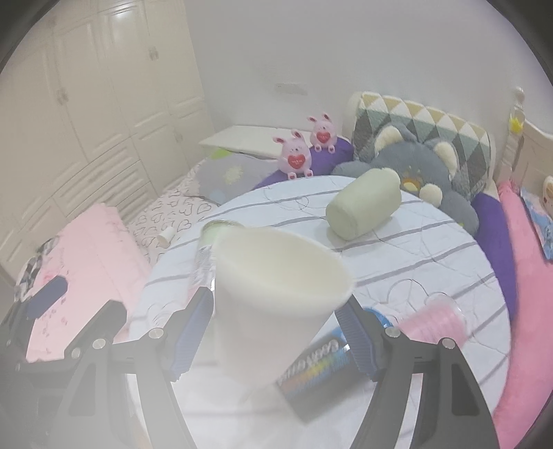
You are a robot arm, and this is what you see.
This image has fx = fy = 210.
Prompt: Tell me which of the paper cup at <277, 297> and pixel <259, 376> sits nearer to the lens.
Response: The paper cup at <277, 297>.

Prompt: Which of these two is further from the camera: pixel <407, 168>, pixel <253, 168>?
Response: Pixel <253, 168>.

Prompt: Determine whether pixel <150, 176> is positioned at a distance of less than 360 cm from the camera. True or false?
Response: True.

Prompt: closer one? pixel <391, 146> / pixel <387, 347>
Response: Pixel <387, 347>.

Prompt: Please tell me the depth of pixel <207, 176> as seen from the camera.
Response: 112.5 cm.

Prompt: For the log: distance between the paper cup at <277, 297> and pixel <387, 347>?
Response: 5.0 cm.

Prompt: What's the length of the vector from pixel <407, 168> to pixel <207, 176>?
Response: 99.0 cm.

